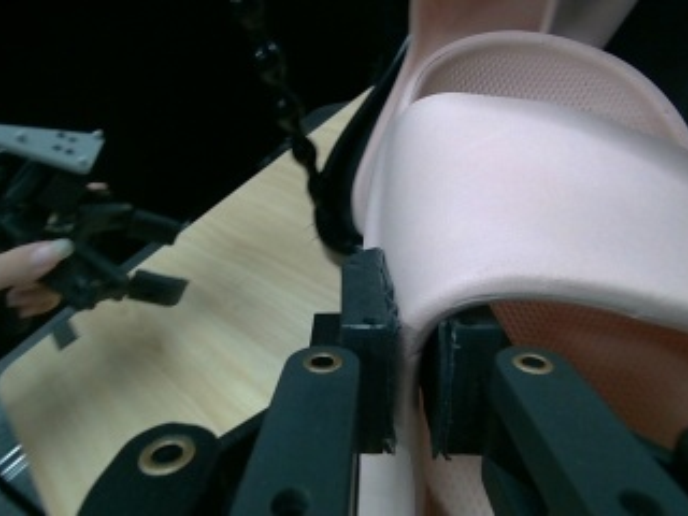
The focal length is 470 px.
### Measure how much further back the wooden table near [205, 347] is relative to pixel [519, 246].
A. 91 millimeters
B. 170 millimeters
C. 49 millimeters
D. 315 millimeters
D. 315 millimeters

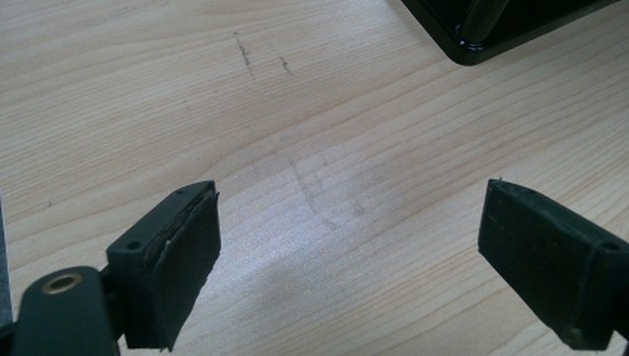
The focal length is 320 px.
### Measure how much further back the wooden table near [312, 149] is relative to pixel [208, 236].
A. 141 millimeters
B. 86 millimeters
B. 86 millimeters

